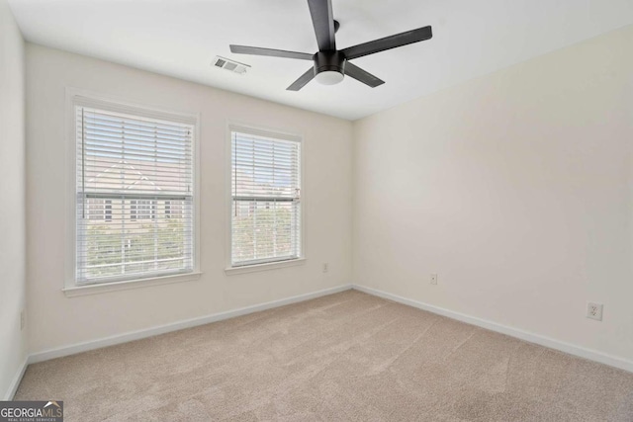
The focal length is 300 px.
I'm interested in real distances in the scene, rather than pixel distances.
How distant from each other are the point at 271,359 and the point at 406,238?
2204mm

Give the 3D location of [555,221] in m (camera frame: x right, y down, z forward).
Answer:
(2.05, 0.09, 2.54)

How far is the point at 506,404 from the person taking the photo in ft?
6.02

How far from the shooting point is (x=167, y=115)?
2.92 metres

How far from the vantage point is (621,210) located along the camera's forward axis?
2229mm

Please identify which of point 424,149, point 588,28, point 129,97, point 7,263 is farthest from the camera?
point 424,149

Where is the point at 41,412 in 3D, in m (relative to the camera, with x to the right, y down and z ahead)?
(-1.64, 1.20, 1.75)

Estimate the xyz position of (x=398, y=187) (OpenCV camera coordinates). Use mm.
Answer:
(1069, -311, 3871)

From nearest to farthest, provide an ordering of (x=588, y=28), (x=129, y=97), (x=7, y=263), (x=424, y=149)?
(x=7, y=263) → (x=588, y=28) → (x=129, y=97) → (x=424, y=149)

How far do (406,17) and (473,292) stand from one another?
264 centimetres

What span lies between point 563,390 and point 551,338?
2.34ft

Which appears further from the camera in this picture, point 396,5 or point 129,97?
point 129,97

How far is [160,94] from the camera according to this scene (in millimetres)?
2881

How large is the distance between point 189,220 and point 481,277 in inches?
121

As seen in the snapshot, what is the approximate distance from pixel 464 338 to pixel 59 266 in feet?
11.8

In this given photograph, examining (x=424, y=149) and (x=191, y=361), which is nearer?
(x=191, y=361)

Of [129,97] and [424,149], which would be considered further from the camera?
[424,149]

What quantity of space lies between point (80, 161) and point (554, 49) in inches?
163

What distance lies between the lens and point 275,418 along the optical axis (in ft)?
5.66

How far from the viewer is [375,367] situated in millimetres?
2270

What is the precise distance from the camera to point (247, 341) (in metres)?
2.73

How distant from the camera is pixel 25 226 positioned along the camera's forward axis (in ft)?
7.44

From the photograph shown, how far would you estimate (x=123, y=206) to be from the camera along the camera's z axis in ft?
8.87
